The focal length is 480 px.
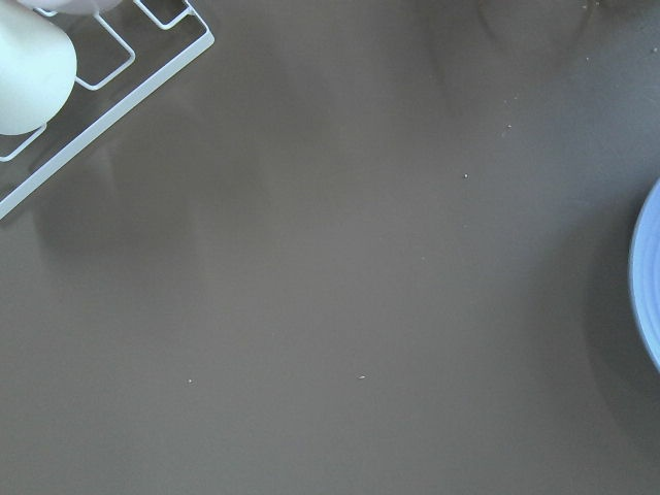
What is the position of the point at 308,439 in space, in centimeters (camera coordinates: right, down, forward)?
(-1.5, 13.3, 33.8)

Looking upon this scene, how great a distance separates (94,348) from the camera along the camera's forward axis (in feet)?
1.175

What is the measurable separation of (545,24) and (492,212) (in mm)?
150

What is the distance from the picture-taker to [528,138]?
0.350 m

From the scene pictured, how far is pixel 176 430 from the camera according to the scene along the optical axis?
346 millimetres

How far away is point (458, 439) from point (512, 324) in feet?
0.288

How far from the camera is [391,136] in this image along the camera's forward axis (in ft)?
1.175

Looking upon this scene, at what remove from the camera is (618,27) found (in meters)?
0.354

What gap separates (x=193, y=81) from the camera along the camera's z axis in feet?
1.234

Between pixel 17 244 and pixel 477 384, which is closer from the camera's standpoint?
pixel 477 384

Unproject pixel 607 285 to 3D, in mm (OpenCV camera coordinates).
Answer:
(193, 24, 334)

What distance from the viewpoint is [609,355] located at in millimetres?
328

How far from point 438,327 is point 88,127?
310 millimetres

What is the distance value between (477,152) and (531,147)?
0.038m

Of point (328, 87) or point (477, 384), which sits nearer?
point (477, 384)

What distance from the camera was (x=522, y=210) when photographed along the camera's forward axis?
34.4cm

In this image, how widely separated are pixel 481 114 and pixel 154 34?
263 mm

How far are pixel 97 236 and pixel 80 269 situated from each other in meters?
0.028

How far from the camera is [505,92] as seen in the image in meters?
0.355

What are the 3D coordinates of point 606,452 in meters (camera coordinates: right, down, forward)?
(0.186, 0.136, 0.321)
